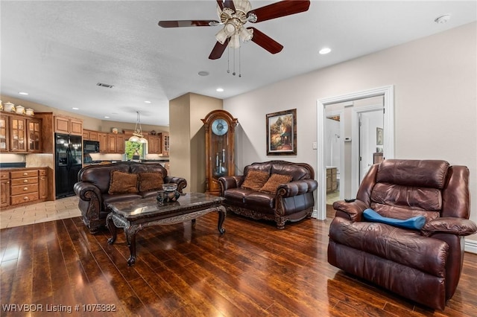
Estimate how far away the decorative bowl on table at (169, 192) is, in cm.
279.7
